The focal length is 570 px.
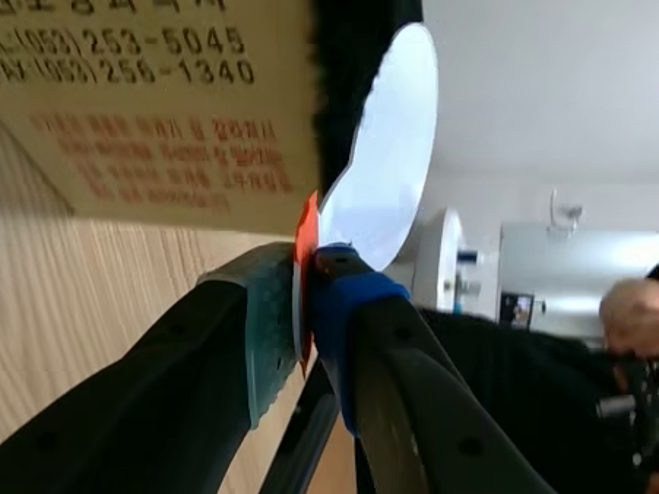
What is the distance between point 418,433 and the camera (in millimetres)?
68

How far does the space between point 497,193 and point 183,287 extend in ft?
8.025

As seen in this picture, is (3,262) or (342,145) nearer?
(342,145)

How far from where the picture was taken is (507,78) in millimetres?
1726

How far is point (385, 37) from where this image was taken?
0.409ft

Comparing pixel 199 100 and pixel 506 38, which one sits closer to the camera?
pixel 199 100

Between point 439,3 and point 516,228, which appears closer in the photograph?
point 439,3

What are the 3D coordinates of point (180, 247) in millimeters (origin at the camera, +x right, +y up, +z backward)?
(-70, 0, -274)

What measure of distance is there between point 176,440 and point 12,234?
130 millimetres

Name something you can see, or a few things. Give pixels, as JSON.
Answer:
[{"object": "white disc paddle", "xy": [389, 146]}]

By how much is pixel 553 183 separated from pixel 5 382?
257.4 centimetres

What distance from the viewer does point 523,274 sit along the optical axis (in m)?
2.580

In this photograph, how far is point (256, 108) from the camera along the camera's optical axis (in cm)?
13.8

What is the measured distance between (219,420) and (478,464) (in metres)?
0.043

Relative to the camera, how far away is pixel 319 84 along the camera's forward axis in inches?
5.01

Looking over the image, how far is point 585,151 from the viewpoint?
7.050ft

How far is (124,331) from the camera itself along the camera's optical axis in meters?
0.236

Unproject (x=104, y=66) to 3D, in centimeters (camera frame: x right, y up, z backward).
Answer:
(-5.4, 4.3, -13.9)
